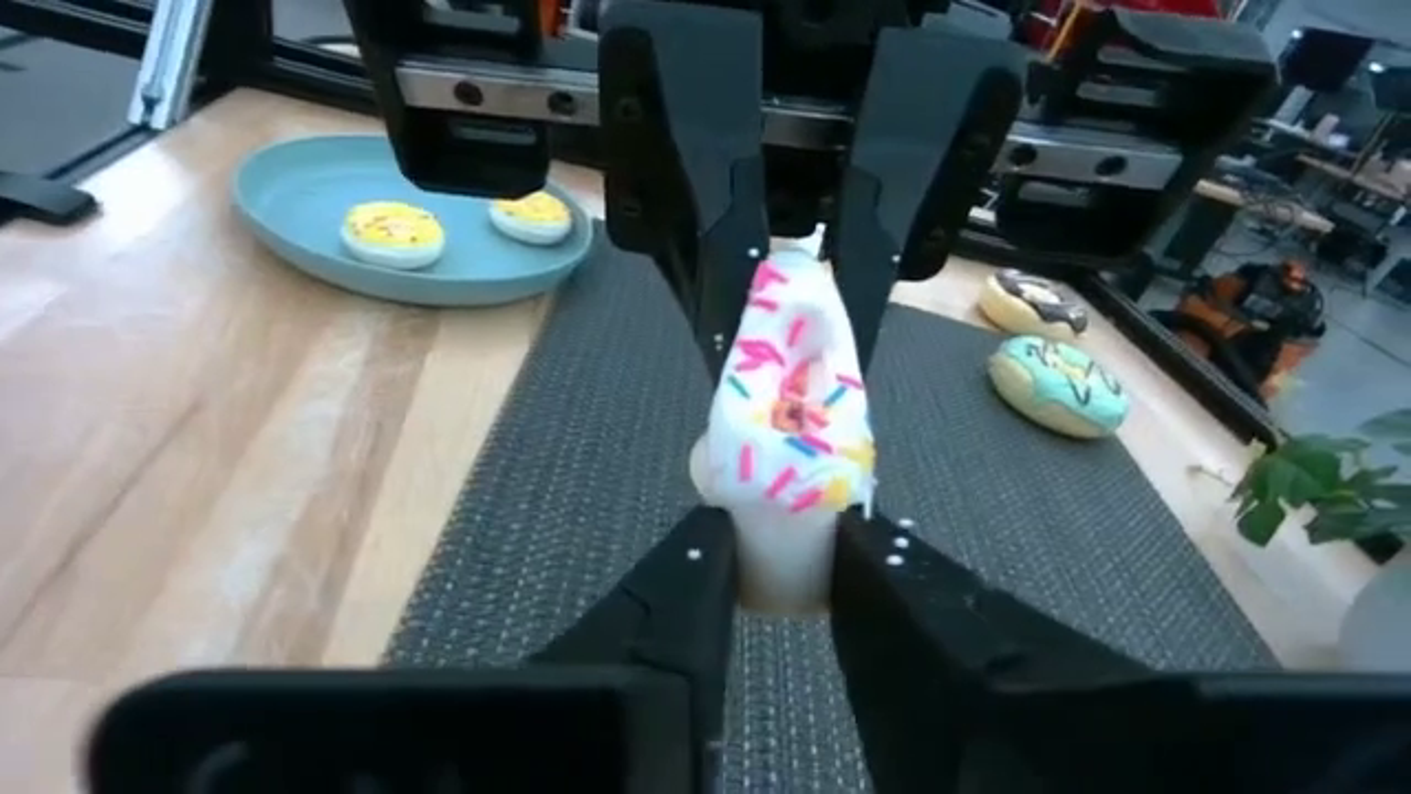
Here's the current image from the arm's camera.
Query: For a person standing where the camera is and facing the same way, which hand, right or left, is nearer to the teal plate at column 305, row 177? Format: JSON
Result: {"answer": "left"}
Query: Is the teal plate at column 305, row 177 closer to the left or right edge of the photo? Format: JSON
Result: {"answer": "left"}
